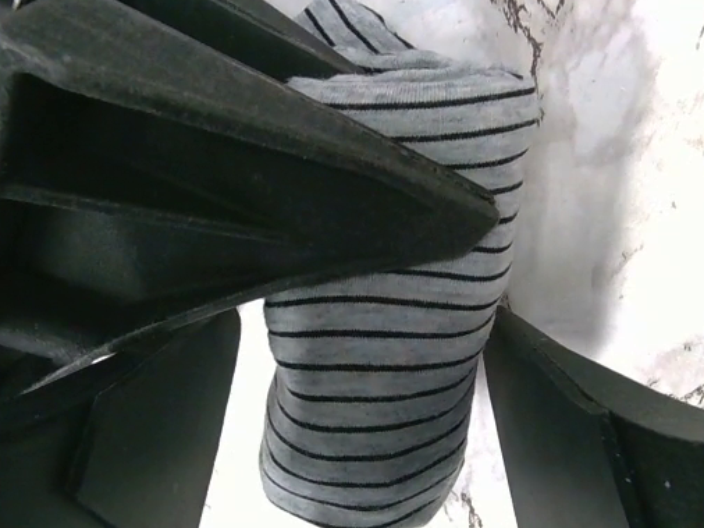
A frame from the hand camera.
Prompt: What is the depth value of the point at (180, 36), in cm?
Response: 8.2cm

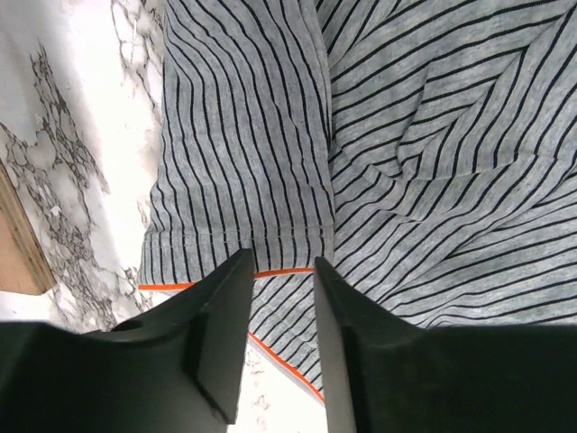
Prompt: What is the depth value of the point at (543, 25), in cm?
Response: 11.4cm

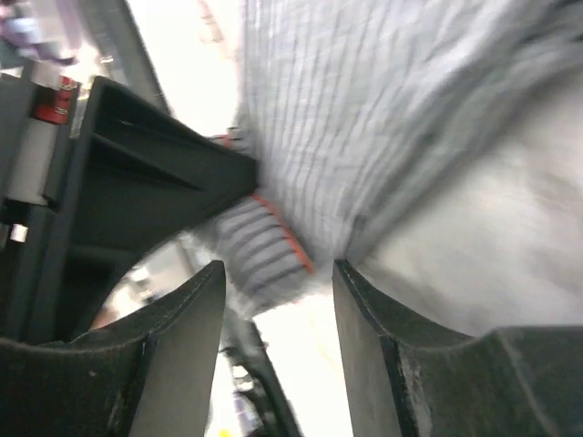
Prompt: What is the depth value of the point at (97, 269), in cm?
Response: 11.4cm

